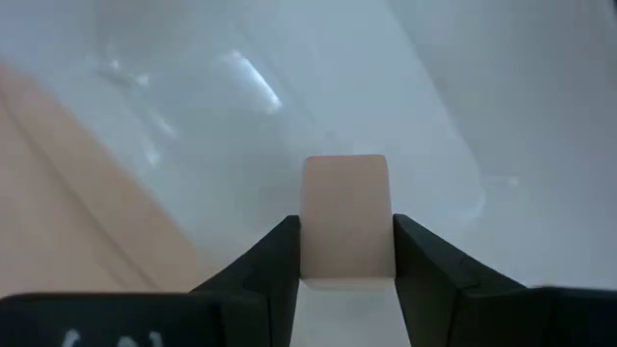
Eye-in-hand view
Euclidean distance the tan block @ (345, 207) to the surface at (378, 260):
0.7 inches
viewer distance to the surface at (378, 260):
3.7 inches
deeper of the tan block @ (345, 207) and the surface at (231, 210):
the surface at (231, 210)
